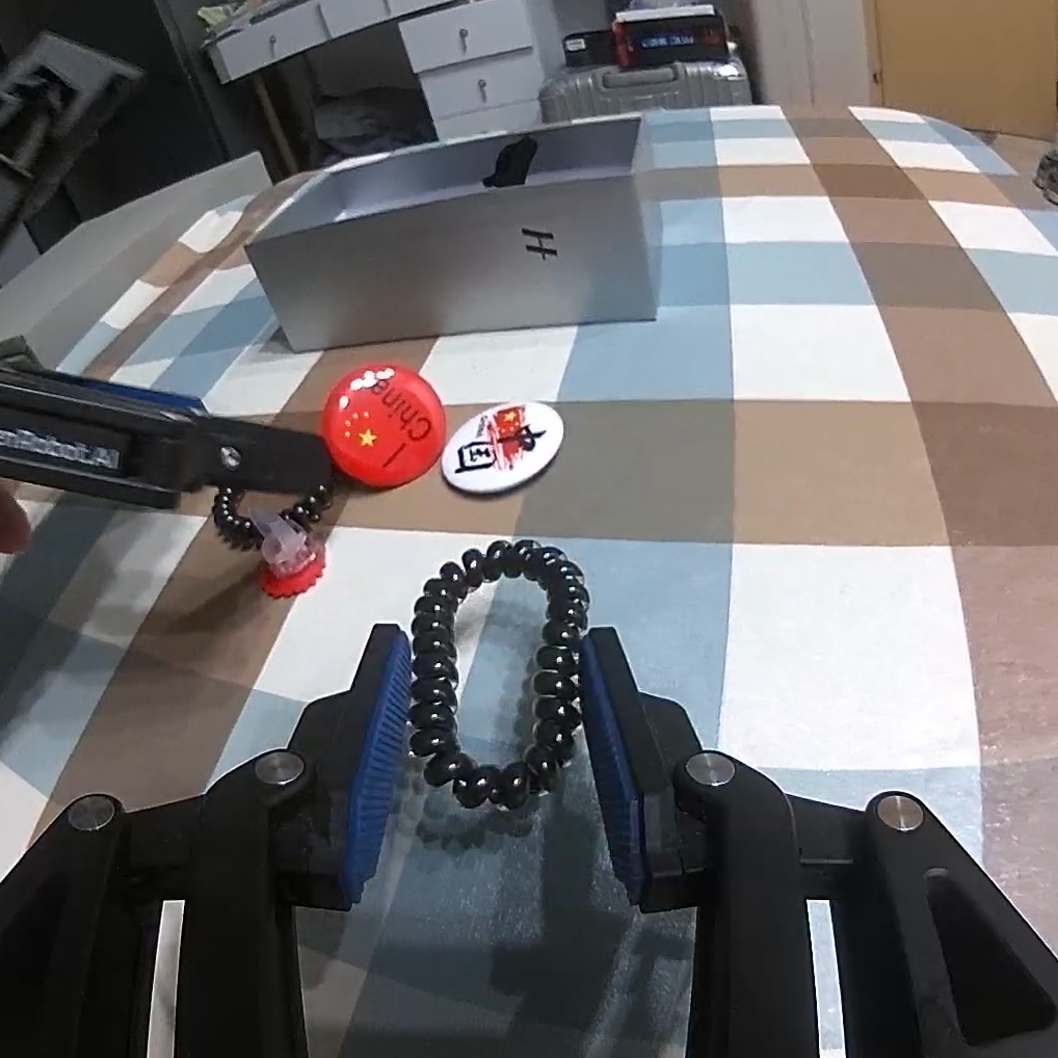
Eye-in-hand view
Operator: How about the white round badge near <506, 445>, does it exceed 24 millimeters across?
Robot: yes
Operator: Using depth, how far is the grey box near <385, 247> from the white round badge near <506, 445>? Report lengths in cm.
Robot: Close to 11.1 centimeters.
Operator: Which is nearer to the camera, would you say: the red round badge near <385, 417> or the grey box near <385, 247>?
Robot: the red round badge
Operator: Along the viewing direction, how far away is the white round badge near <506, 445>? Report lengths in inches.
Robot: Its depth is about 8.2 inches.
